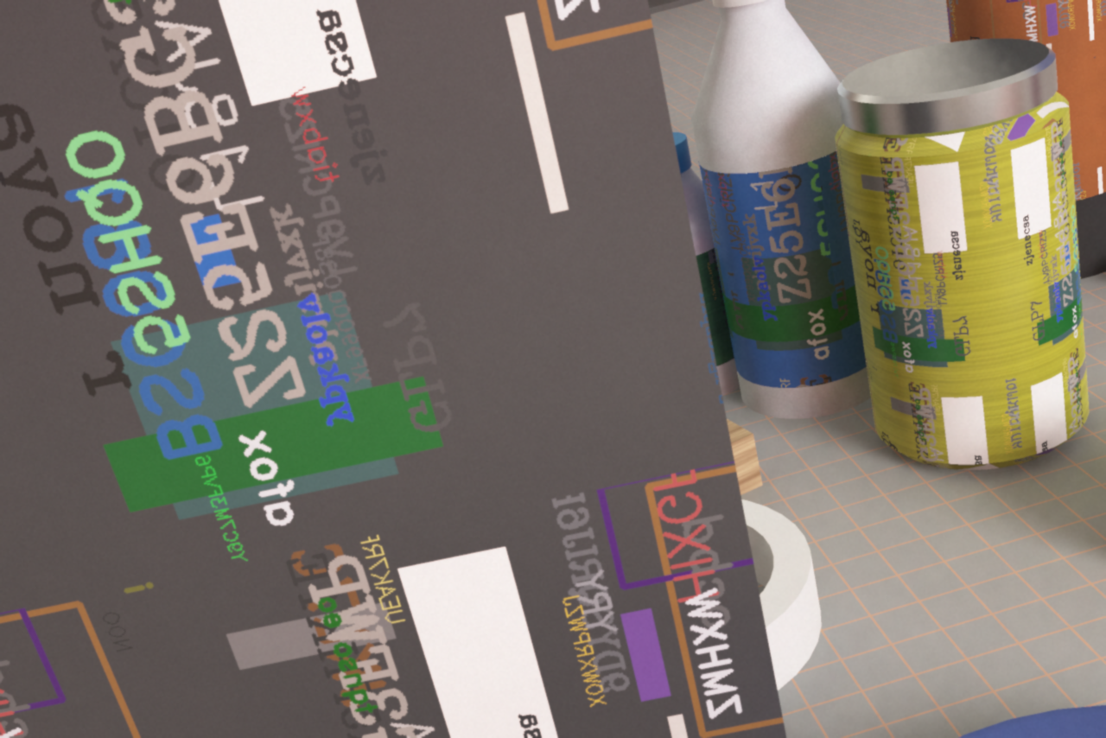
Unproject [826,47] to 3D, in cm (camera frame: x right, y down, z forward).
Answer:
(25.1, -29.4, 121.3)

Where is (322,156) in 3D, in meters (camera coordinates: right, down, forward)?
(-0.045, -0.041, 0.258)

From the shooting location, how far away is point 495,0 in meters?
0.247

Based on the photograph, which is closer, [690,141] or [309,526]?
[309,526]

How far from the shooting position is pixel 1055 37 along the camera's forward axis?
1.942 feet

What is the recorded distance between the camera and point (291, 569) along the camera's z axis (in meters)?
0.294

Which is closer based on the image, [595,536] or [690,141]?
[595,536]

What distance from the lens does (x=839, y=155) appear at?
19.16 inches

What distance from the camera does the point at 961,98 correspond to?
1.450ft

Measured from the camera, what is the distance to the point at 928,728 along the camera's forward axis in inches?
15.06

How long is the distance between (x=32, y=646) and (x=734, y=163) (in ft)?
1.092

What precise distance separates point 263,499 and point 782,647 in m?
0.191

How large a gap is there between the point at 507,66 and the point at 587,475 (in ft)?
0.293

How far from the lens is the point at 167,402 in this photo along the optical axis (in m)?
0.278

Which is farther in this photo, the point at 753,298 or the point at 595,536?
the point at 753,298

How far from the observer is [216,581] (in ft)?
0.969

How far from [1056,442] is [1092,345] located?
10.0 centimetres
